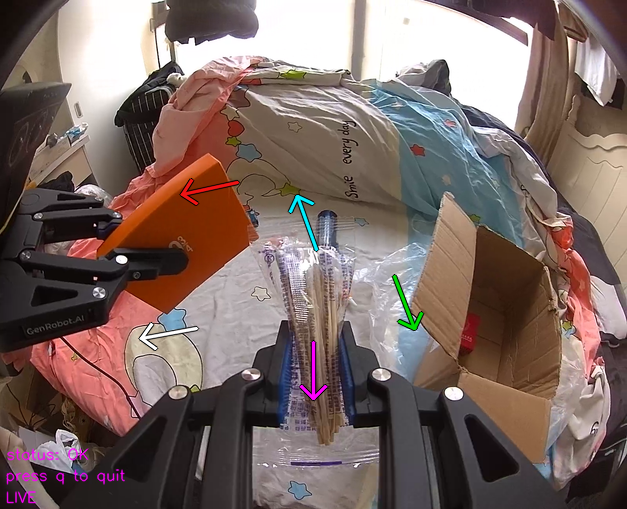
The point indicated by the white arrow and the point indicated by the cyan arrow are 48.7 cm apart.
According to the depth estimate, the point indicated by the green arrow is 37.7 cm from the camera.
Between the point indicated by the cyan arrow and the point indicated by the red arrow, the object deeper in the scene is the point indicated by the cyan arrow.
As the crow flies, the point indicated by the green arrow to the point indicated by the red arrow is 38.7 cm.
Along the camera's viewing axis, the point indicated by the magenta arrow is 10.0 cm out.
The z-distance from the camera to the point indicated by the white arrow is 34.5 cm.
